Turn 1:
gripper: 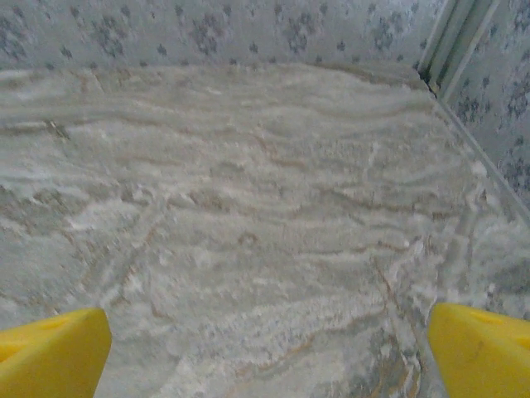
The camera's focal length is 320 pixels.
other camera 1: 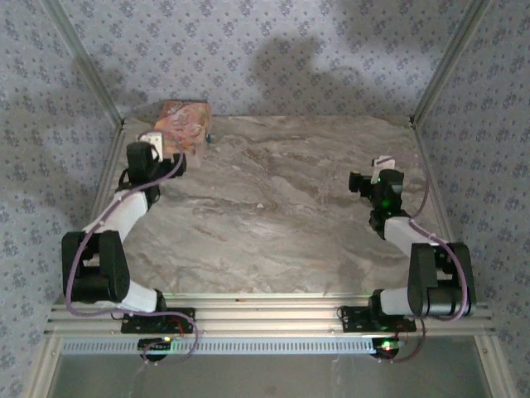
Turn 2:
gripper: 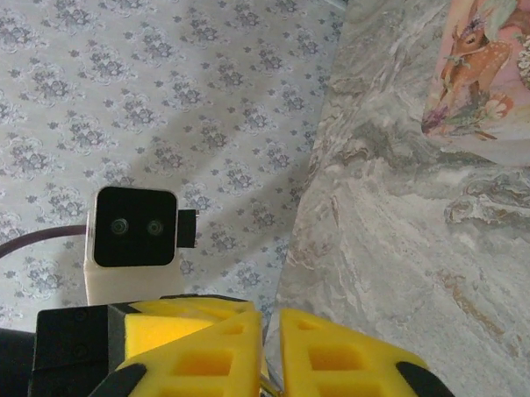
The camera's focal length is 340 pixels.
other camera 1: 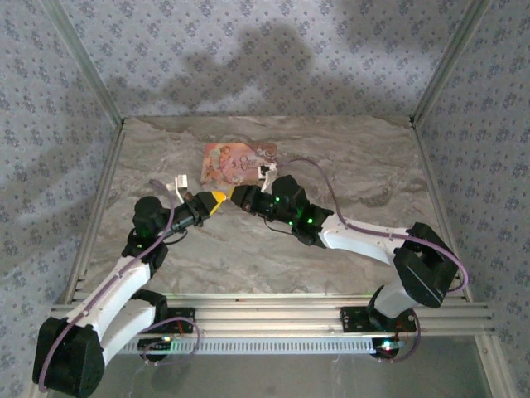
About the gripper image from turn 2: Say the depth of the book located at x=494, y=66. 210 mm.
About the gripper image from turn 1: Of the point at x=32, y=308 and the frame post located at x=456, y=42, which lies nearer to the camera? The point at x=32, y=308.
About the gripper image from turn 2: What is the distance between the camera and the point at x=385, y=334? 348 mm.
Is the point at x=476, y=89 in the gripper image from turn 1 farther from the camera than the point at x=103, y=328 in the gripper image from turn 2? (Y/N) Y.
